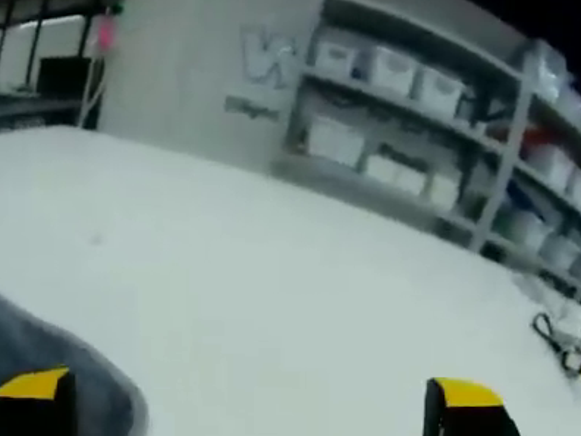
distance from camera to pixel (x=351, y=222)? 0.698 meters, roughly.
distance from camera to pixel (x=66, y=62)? 2.571 meters, roughly.
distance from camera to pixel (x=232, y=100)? 2.422 meters, roughly.
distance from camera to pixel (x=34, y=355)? 0.142 meters, roughly.
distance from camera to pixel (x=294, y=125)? 2.264 meters, roughly.
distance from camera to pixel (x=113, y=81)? 2.244 meters, roughly.
